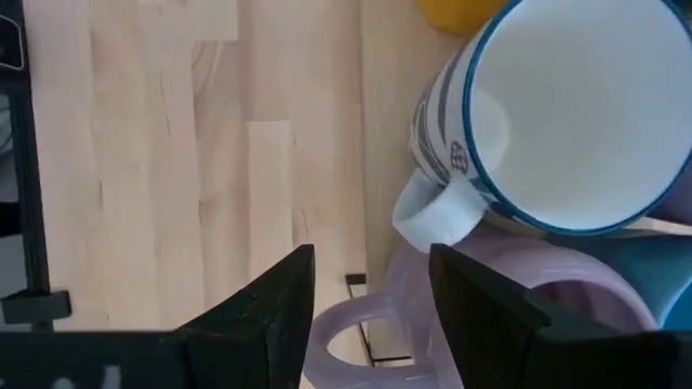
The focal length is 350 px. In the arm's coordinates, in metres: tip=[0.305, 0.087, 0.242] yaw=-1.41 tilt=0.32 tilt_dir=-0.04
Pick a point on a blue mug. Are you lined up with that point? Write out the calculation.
Blue mug: pixel (650, 259)
Spot straight below the gripper: (335, 202)
Offset right in the image: about 0.128 m
Offset up in the image: about -0.011 m
Image right, in the arm's axes = (cos(yaw), sin(yaw)) = (cos(-1.41), sin(-1.41)) = (0.160, -0.987)
Image up, in the arm's axes = (-sin(yaw), cos(yaw)) = (0.987, 0.160)
Move = offset right * image right + offset up * image up = 0.128 * (0.160, -0.987) + (-0.011) * (0.987, 0.160) = (0.010, -0.128) m
New position = tip + move = (0.305, 0.087) + (0.010, -0.128) = (0.315, -0.041) m
Distance to move = sqrt(0.010^2 + (-0.128)^2) = 0.128 m
Lined up (within 0.02 m)? 0.128 >= 0.02, so no
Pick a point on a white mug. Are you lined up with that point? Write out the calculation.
White mug: pixel (551, 123)
Spot straight below the gripper: (335, 202)
Offset right in the image: about 0.066 m
Offset up in the image: about 0.044 m
Image right, in the arm's axes = (cos(yaw), sin(yaw)) = (cos(-1.41), sin(-1.41)) = (0.160, -0.987)
Image up, in the arm's axes = (-sin(yaw), cos(yaw)) = (0.987, 0.160)
Move = offset right * image right + offset up * image up = 0.066 * (0.160, -0.987) + 0.044 * (0.987, 0.160) = (0.054, -0.058) m
New position = tip + move = (0.305, 0.087) + (0.054, -0.058) = (0.359, 0.029) m
Distance to move = sqrt(0.054^2 + (-0.058)^2) = 0.079 m
Lined up (within 0.02 m)? 0.079 >= 0.02, so no
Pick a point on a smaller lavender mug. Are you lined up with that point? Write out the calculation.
Smaller lavender mug: pixel (548, 268)
Spot straight below the gripper: (335, 202)
Offset right in the image: about 0.061 m
Offset up in the image: about -0.007 m
Image right, in the arm's axes = (cos(yaw), sin(yaw)) = (cos(-1.41), sin(-1.41)) = (0.160, -0.987)
Image up, in the arm's axes = (-sin(yaw), cos(yaw)) = (0.987, 0.160)
Move = offset right * image right + offset up * image up = 0.061 * (0.160, -0.987) + (-0.007) * (0.987, 0.160) = (0.003, -0.061) m
New position = tip + move = (0.305, 0.087) + (0.003, -0.061) = (0.308, 0.026) m
Distance to move = sqrt(0.003^2 + (-0.061)^2) = 0.061 m
Lined up (within 0.02 m)? 0.061 >= 0.02, so no
